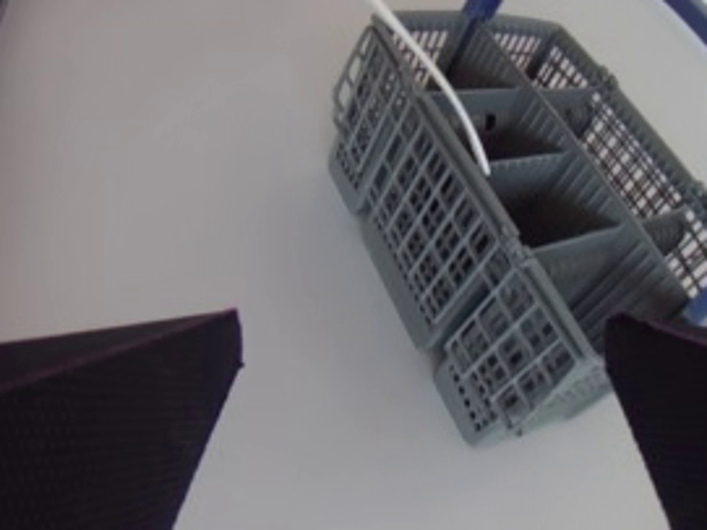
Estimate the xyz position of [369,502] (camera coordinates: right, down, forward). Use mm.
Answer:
(5, 117, 275)

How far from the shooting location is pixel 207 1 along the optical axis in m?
0.467

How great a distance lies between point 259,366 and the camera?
0.993 feet

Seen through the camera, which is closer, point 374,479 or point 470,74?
point 374,479

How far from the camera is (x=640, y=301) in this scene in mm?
261

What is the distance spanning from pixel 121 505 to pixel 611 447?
32.2 centimetres

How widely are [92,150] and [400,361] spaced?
22.9 centimetres

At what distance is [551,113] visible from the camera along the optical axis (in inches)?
11.57

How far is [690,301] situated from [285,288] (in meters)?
0.211

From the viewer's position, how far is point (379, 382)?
31.5 cm

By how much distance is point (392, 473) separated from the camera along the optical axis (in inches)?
11.29

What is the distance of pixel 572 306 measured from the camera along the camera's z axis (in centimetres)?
29.7

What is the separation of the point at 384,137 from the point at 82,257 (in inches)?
7.12

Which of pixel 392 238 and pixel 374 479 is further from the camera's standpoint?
pixel 392 238

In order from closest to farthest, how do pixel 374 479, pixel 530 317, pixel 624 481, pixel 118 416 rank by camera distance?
pixel 118 416, pixel 530 317, pixel 374 479, pixel 624 481

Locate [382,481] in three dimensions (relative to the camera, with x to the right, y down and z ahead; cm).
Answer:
(1.2, 10.9, 28.3)

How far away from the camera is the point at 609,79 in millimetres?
337

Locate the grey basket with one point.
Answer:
(530, 244)
